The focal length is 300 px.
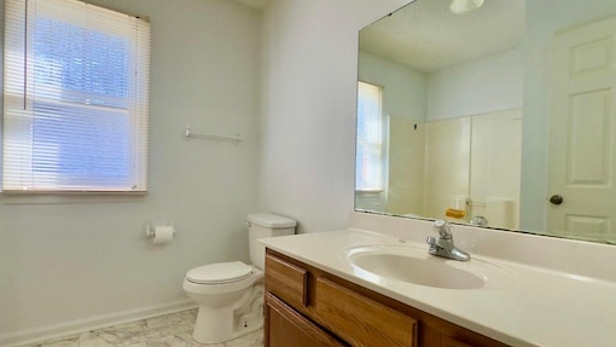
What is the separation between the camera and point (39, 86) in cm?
185

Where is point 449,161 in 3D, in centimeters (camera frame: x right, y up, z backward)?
(61, 5, -125)

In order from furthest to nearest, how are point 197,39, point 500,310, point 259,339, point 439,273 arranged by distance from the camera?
point 197,39
point 259,339
point 439,273
point 500,310

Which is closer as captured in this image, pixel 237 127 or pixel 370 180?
pixel 370 180

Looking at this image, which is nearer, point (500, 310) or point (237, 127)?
point (500, 310)

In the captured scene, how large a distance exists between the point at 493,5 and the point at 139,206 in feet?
7.67

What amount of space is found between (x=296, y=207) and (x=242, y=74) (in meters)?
1.28

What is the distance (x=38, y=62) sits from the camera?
185 cm

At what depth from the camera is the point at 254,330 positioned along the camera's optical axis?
6.44 ft

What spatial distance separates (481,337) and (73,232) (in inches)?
91.6

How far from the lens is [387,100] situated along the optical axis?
5.06ft

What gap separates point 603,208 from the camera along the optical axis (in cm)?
83

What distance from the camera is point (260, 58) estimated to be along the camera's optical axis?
8.75 feet

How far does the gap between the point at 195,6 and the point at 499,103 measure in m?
2.29

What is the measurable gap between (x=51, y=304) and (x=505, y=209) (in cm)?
257

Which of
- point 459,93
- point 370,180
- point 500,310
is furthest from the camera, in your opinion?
point 370,180

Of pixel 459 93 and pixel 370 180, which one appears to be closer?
pixel 459 93

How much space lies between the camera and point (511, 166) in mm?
1045

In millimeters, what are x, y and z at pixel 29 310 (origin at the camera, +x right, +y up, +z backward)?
(-1696, -838, -1818)

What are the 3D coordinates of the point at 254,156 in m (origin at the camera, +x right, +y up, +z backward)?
(-0.47, 0.14, -2.65)

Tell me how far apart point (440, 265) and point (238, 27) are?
2439 millimetres

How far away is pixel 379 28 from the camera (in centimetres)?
155

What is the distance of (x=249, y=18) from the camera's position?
2635 millimetres
